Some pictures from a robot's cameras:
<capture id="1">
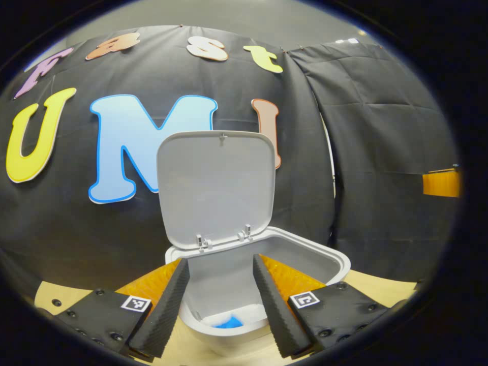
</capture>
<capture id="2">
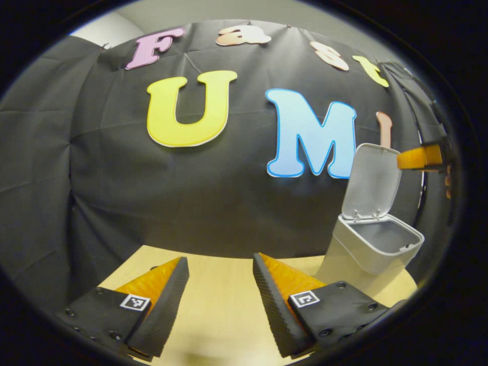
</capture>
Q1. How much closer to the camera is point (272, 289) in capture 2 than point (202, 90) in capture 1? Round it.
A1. 38 centimetres

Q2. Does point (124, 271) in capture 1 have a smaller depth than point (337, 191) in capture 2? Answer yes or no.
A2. yes

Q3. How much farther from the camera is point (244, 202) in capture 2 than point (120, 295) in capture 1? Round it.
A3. 49 centimetres

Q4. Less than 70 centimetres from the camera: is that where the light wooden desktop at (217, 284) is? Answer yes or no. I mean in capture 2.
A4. yes

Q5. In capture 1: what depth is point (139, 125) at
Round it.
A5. ~34 centimetres

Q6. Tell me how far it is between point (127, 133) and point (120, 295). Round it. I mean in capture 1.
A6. ~42 centimetres

